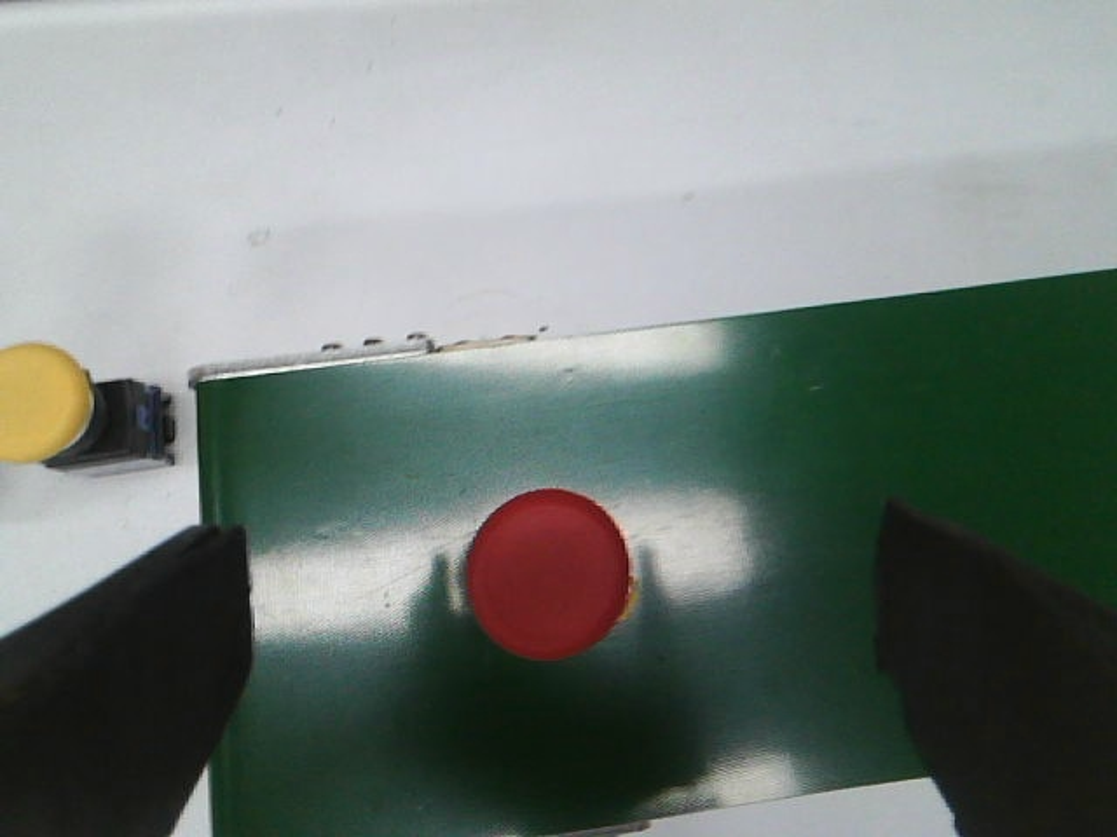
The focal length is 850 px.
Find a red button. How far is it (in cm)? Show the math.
Position in the image: (550, 572)
Endpoints: (548, 489), (548, 660)
Size in the image = 660 - 489 = 171 px
Real size ≈ 3.6 cm
Depth = focal length * real size / size in the image = 850 * 3.6 / 171 = 17.9 cm
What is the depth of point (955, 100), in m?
0.376
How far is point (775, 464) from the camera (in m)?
0.273
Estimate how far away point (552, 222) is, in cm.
36.3
